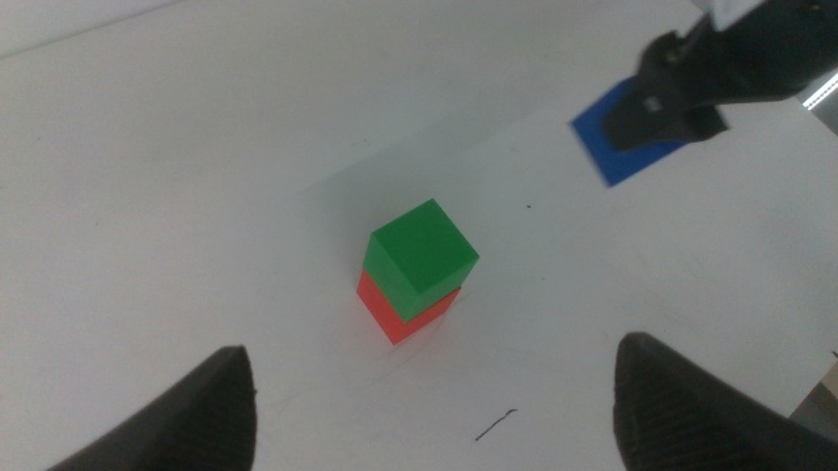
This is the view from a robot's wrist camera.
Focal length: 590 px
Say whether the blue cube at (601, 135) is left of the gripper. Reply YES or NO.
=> NO
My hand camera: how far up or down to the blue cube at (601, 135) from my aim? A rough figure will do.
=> up by 9 mm
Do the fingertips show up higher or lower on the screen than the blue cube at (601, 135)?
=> lower
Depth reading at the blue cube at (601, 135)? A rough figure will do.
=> 315 mm
